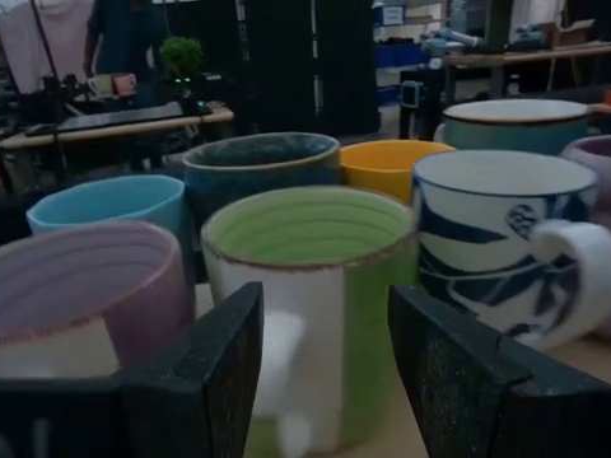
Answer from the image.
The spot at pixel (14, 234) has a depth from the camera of 78.8 inches.
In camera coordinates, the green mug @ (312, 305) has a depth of 5.6 inches.
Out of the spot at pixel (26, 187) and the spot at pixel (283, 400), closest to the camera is the spot at pixel (283, 400).
